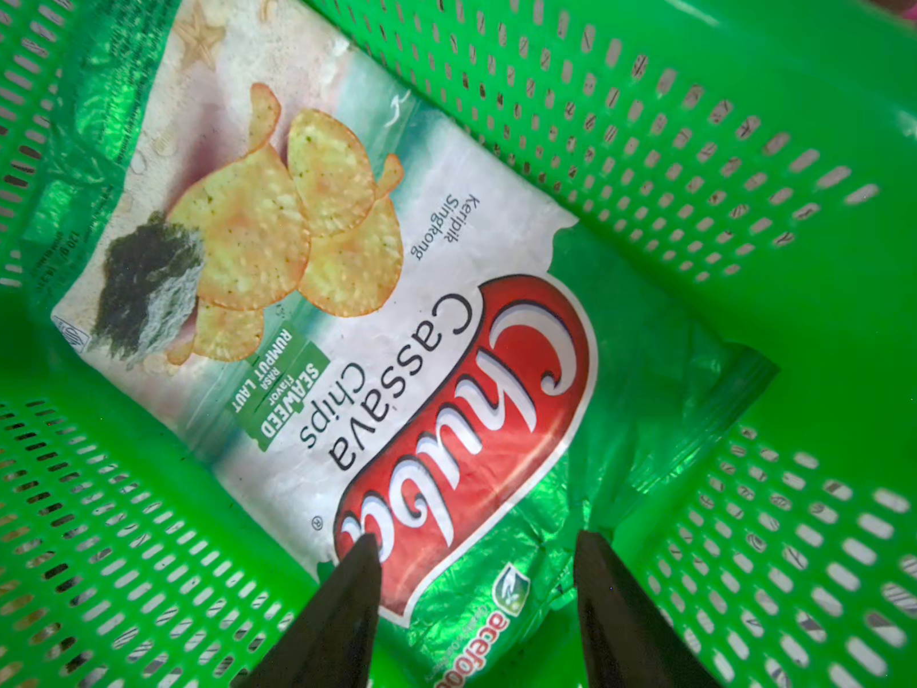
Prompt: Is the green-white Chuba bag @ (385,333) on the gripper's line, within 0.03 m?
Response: No.

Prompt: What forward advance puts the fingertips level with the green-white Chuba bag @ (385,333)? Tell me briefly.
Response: 0.079 m forward.

